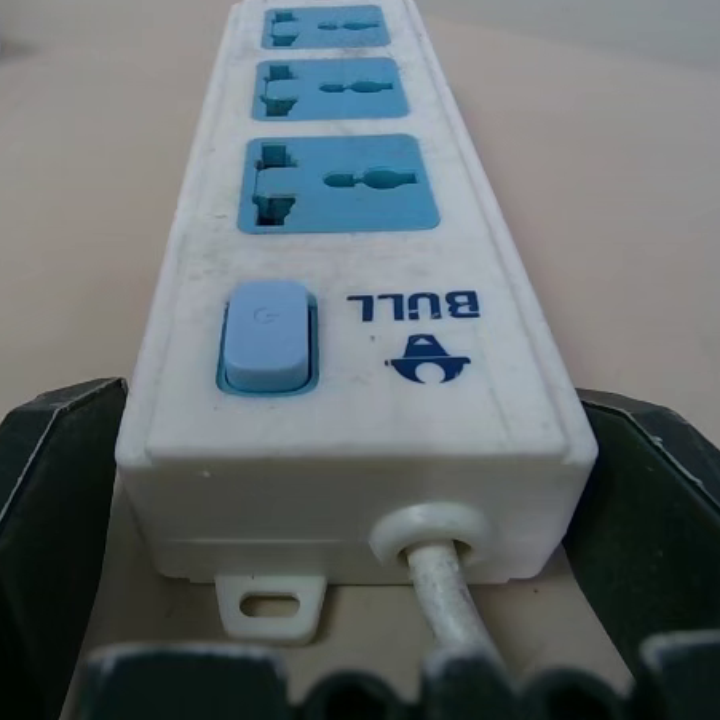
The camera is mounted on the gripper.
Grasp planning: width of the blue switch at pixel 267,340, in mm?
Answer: about 10 millimeters
